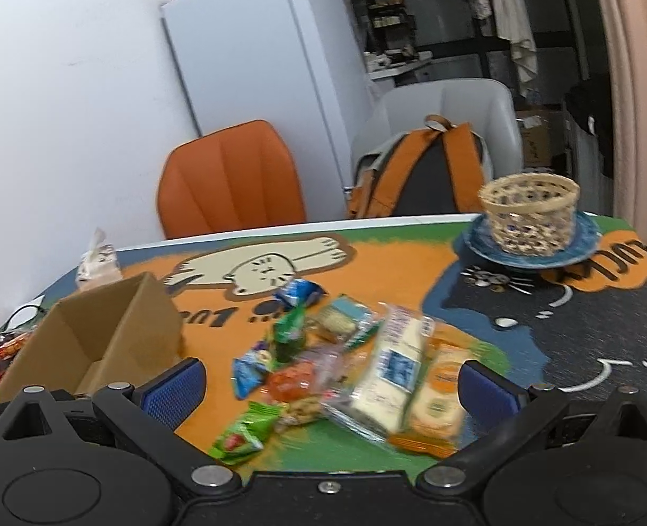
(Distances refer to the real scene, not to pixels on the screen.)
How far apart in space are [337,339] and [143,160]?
1057 millimetres

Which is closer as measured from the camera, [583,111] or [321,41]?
[321,41]

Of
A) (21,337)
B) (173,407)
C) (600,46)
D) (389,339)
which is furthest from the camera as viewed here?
(600,46)

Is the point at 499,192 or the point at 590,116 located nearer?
the point at 499,192

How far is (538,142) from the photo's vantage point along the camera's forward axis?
2.43 metres

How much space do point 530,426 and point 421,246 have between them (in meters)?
0.45

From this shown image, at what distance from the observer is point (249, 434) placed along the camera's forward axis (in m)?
0.28

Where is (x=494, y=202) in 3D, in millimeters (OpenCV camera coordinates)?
(195, -70, 422)

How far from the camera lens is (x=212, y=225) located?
4.129 ft

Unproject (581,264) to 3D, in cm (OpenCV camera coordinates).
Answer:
(28.6, 0.1, 37.3)

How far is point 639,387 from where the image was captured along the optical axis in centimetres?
22.1

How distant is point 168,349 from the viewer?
1.236 feet

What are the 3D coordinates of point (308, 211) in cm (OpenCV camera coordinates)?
(-5.3, -17.6, 135.4)

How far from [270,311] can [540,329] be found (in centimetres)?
30.0

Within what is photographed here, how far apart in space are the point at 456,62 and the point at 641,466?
3.34 metres

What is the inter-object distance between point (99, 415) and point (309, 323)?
1.117 feet

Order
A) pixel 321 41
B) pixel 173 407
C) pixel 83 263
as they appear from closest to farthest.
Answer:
pixel 173 407 → pixel 83 263 → pixel 321 41

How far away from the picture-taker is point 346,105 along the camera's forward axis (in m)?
1.21

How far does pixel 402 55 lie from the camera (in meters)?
2.63

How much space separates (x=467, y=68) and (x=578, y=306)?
10.045 feet

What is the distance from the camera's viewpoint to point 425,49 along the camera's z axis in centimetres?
280.5

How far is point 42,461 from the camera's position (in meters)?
0.05

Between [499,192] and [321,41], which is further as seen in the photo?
[321,41]
